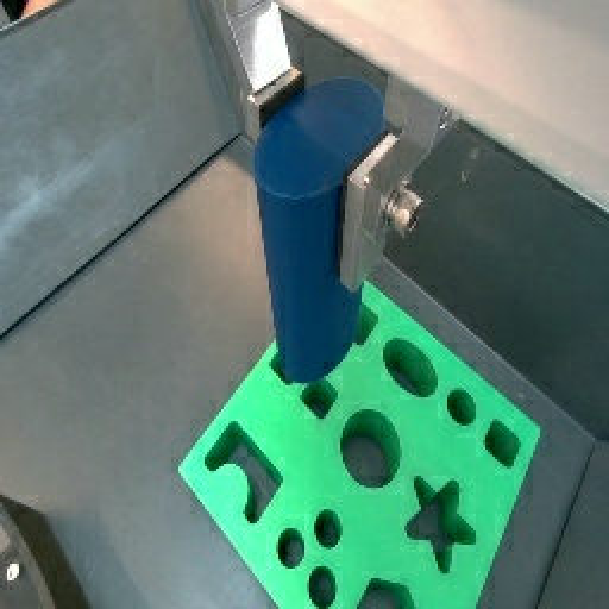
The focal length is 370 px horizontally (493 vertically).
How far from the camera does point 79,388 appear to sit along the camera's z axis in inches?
15.80

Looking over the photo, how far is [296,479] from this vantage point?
12.42 inches

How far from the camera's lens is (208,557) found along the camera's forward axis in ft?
1.098

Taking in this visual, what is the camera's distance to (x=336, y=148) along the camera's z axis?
0.391 ft

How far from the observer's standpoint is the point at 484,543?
0.967ft

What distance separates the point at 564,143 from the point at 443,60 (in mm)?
24

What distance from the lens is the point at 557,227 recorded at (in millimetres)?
328

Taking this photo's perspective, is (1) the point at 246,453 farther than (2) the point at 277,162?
Yes

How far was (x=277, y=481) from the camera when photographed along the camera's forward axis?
34.8cm

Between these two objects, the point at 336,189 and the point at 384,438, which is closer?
the point at 336,189

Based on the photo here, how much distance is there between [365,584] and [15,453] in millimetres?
352

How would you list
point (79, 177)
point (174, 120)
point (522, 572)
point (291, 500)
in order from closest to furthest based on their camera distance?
point (291, 500)
point (522, 572)
point (79, 177)
point (174, 120)

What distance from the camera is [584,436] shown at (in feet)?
1.254

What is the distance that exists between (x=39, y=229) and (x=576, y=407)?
60.6cm

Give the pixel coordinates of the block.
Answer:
(381, 476)

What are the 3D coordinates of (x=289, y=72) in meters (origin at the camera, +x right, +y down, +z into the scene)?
(-0.003, -0.062, 0.132)

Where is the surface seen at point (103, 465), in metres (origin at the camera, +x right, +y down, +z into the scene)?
(-0.194, 0.121, 0.369)

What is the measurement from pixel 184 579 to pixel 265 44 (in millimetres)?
335
